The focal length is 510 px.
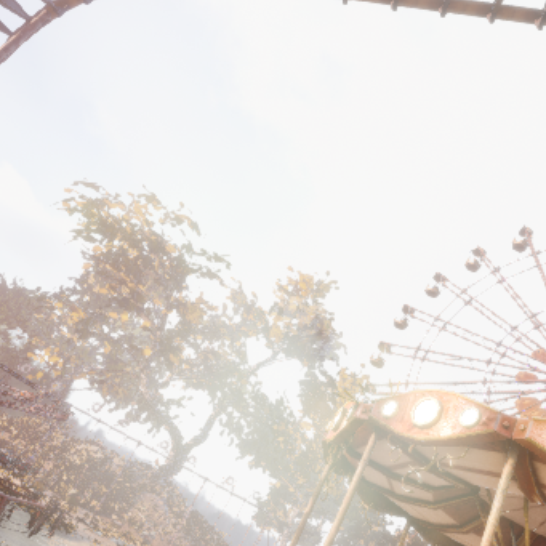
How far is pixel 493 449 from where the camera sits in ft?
17.4

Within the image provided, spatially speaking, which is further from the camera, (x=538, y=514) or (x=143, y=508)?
(x=143, y=508)

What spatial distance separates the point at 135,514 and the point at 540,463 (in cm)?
4411

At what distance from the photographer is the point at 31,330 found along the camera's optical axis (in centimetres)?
7118

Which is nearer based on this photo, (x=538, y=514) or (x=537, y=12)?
(x=538, y=514)

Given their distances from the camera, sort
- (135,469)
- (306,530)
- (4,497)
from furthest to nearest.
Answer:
(306,530) → (135,469) → (4,497)

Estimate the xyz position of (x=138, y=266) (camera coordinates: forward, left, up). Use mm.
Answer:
(47599, 11820, 215)

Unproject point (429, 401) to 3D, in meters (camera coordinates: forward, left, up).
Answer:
(5.69, -1.84, -1.51)

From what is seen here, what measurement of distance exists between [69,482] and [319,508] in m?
44.0

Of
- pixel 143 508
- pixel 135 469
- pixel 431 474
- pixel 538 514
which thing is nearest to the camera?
pixel 431 474

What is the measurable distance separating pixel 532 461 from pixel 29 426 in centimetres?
5654

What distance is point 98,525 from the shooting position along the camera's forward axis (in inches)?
1249

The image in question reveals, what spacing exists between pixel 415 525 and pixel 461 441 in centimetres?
655

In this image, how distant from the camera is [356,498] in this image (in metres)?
70.4

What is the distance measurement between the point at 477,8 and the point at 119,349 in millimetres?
70348

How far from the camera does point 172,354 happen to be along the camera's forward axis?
47766mm

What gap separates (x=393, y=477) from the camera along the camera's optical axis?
7818 millimetres

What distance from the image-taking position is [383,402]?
6.27 metres

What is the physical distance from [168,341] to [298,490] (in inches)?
1544

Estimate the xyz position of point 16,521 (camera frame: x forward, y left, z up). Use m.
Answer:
(18.87, 9.32, -9.23)

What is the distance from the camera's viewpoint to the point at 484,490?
25.9ft

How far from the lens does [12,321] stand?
75.4 m

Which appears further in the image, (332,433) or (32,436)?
(32,436)
